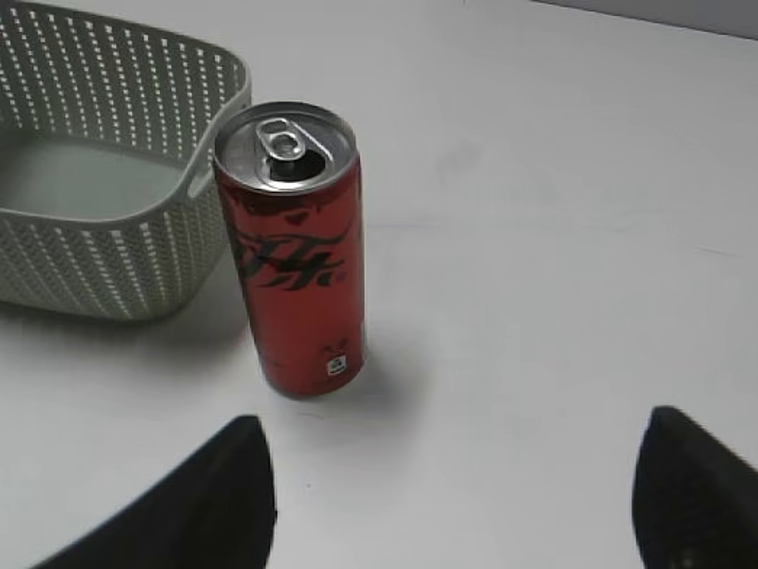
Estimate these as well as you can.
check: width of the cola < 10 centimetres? Yes
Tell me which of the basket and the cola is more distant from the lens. The basket
